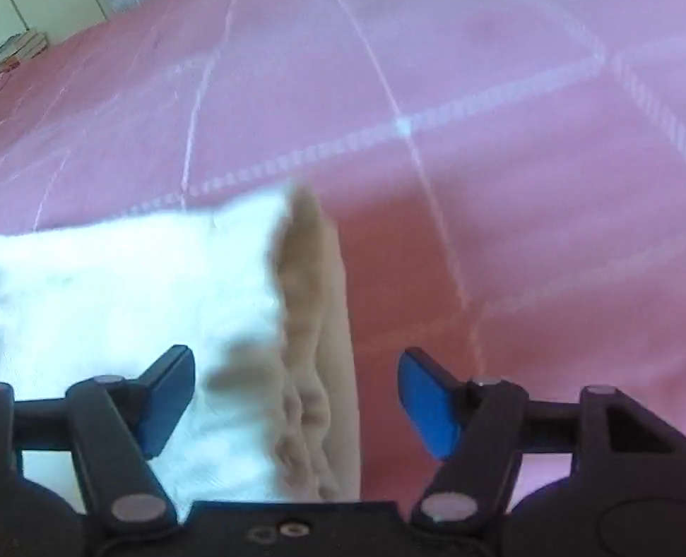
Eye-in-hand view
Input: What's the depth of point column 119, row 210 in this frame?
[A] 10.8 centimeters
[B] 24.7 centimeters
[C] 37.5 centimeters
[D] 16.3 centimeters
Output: C
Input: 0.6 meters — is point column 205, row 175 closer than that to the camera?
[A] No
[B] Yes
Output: B
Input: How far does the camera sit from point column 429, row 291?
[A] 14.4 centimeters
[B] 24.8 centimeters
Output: B
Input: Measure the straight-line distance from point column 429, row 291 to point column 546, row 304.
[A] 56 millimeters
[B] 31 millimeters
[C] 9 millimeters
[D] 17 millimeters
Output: A
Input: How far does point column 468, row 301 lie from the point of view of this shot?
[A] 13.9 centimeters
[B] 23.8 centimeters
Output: B
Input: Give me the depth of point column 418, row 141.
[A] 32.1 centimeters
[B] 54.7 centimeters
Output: A
